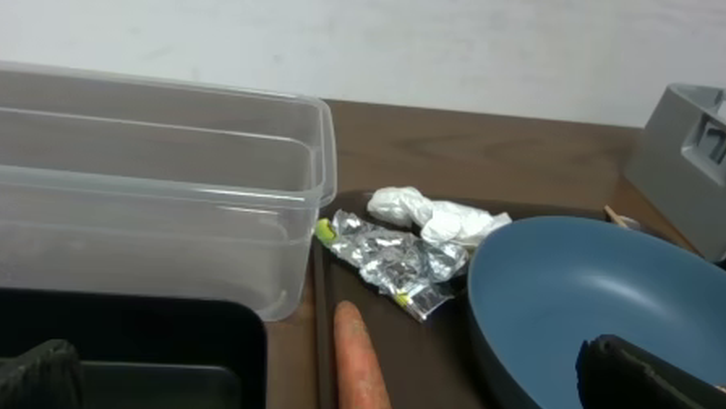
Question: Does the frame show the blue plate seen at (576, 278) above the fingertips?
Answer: Yes

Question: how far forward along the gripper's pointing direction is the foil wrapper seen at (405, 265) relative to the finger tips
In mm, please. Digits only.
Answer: 219

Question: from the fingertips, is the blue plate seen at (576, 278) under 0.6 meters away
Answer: Yes

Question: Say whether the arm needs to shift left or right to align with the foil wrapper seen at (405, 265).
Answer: right

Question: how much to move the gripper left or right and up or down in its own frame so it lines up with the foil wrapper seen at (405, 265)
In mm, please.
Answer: right 49, then down 133

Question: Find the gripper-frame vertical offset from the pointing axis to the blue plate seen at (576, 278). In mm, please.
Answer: down 151

